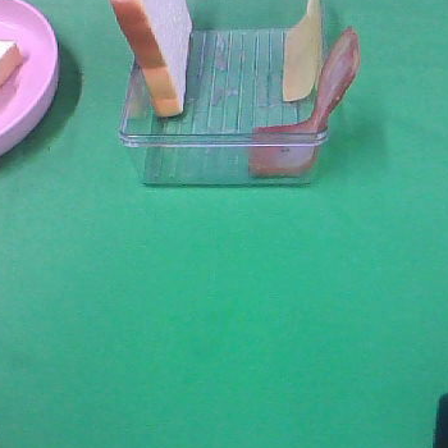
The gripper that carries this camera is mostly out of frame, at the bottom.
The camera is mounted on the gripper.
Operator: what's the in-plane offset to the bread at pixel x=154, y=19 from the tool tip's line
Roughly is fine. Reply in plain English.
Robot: Jog 3 cm left and 8 cm up.
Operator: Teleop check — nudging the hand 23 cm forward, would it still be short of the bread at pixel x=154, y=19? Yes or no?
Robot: Yes.
